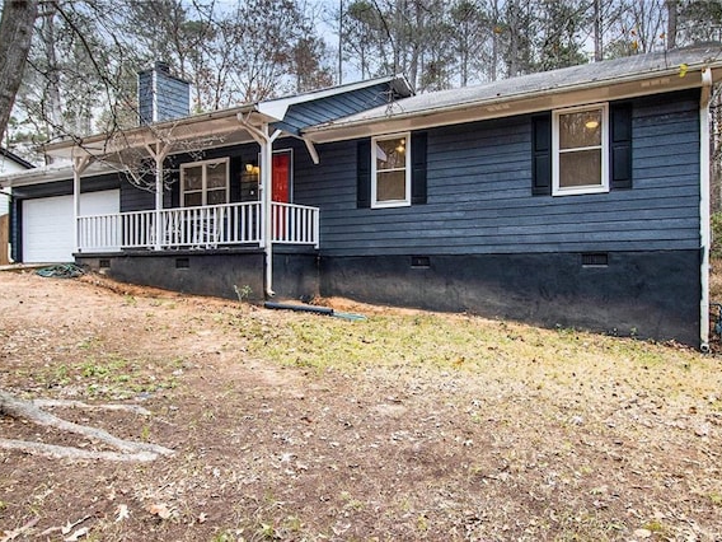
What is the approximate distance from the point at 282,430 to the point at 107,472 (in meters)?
1.05

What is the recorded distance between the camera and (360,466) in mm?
2919

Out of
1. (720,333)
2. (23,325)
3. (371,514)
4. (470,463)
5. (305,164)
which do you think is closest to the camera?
(371,514)

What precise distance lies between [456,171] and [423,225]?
1.15 metres

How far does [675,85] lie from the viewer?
7.02 meters

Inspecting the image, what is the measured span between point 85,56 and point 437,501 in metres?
6.57

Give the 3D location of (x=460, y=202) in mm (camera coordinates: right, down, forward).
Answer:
(1803, -1227, 8921)

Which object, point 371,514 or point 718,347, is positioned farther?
point 718,347

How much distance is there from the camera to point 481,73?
1836 centimetres

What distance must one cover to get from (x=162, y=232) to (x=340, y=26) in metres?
6.80

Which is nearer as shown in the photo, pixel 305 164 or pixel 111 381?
pixel 111 381

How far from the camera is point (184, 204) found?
1215 centimetres

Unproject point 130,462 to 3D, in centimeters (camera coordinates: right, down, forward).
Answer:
(-132, 109, 288)

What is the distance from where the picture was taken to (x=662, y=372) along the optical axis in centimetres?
555

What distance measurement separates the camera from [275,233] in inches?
377

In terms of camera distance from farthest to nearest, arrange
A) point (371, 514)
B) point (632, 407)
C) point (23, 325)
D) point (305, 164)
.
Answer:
point (305, 164) > point (23, 325) > point (632, 407) > point (371, 514)

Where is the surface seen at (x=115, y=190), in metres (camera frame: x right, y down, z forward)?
(-6.54, -2.15, 13.43)

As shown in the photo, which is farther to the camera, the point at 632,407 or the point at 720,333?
the point at 720,333

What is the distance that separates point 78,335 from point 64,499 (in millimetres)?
4055

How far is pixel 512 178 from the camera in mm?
8452

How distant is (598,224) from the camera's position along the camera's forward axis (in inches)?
305

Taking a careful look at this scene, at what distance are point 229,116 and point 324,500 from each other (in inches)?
298

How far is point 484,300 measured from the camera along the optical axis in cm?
872
